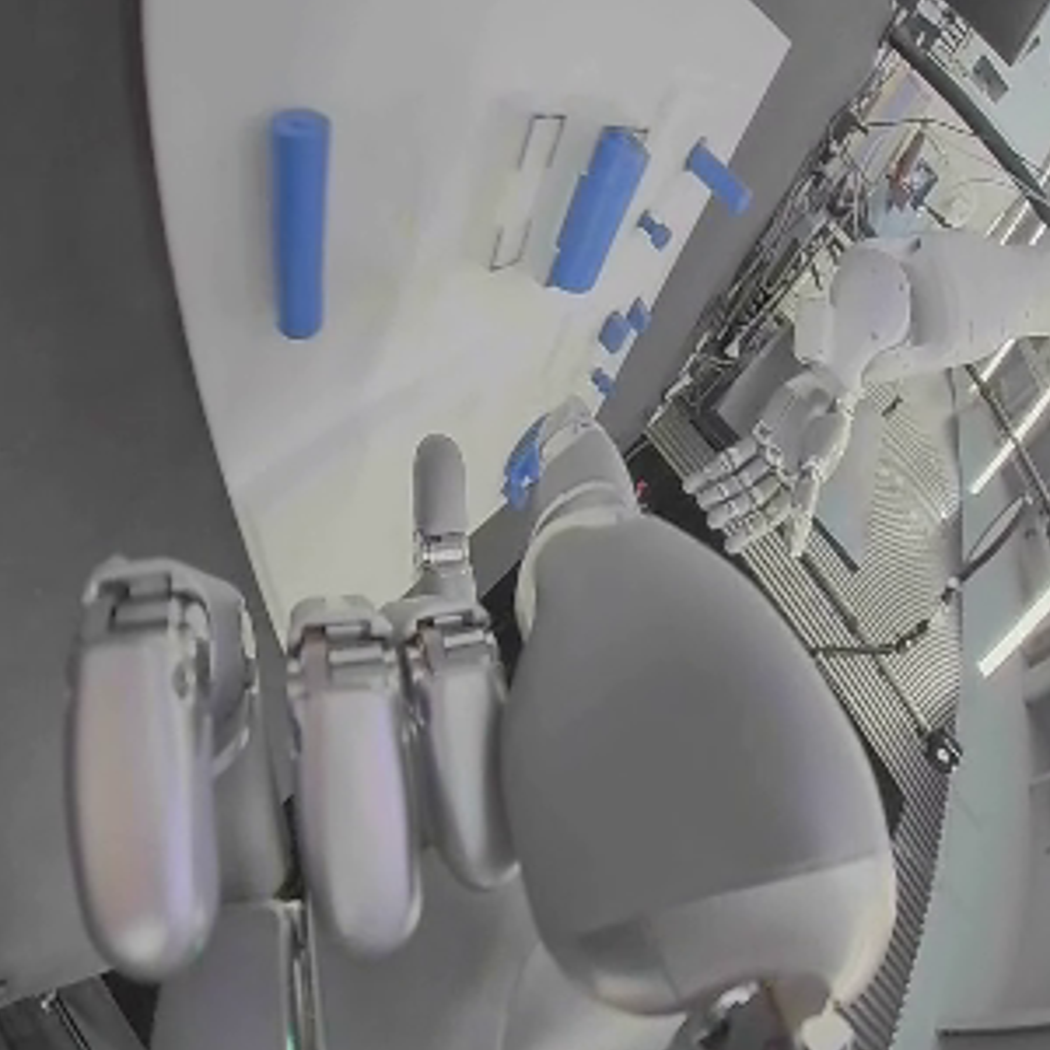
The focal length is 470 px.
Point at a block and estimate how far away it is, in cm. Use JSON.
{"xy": [596, 208], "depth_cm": 17.7}
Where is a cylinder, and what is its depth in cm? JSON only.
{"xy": [302, 222], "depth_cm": 9.5}
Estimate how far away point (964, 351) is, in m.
0.33
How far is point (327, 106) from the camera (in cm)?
9.1
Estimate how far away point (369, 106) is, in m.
0.10
